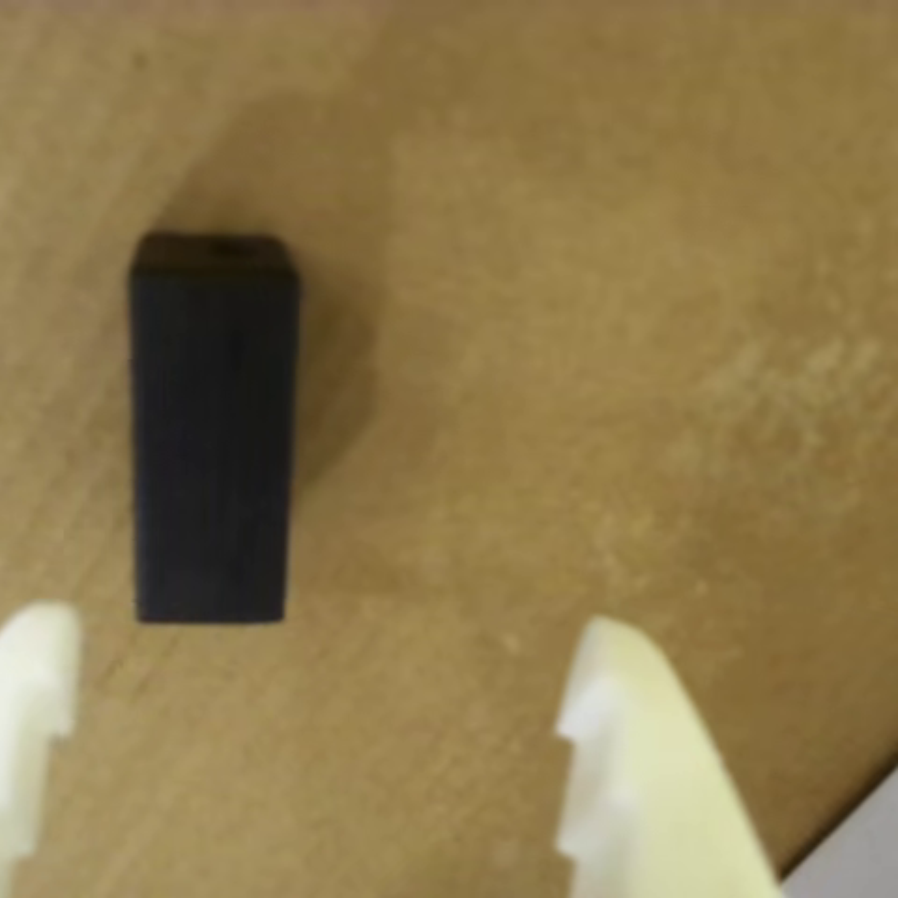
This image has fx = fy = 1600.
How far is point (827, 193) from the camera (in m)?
0.194
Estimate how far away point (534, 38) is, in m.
0.183
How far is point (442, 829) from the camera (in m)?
0.221
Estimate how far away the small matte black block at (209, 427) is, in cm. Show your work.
Real size ≈ 1.7 cm
Edge pixels: (133, 427), (292, 427)
Apparent size = 292 - 133 = 159 px
Depth = focal length × real size / apparent size = 1600 × 1.7 / 159 = 17.1 cm
